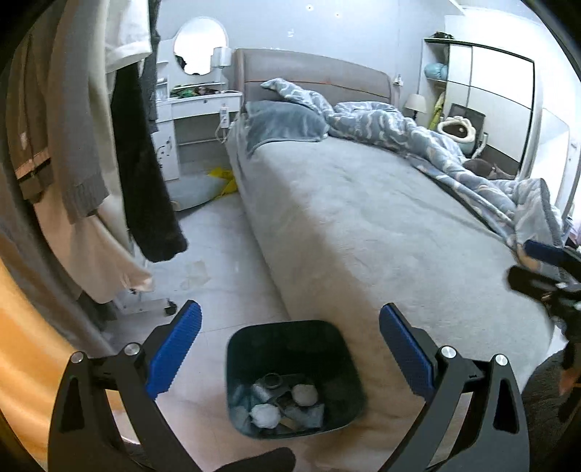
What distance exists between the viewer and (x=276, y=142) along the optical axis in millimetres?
917

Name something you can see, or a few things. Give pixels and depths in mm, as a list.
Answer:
- white ball [304, 395]: 477 mm
- pale tiled floor [225, 283]: 837 mm
- white desk [195, 107]: 1217 mm
- whole dark bin [294, 378]: 538 mm

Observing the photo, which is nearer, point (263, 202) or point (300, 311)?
point (300, 311)

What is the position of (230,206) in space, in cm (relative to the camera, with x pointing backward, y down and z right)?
(-130.5, -20.5, -35.4)

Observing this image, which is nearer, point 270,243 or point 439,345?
point 439,345

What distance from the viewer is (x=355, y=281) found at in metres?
0.34

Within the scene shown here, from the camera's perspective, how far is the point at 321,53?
57.64 inches

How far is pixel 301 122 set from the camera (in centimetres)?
100.3

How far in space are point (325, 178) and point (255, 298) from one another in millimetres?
485

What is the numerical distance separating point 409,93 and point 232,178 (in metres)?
2.28

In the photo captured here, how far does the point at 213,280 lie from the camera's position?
0.84m

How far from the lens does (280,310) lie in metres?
0.75

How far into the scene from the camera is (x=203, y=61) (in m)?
1.23

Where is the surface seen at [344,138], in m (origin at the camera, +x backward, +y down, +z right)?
(-1.110, -0.560, 0.308)

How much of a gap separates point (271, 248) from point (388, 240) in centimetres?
42.2

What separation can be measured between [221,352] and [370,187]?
65.3cm

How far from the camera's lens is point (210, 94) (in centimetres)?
121.5

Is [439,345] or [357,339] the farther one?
[357,339]
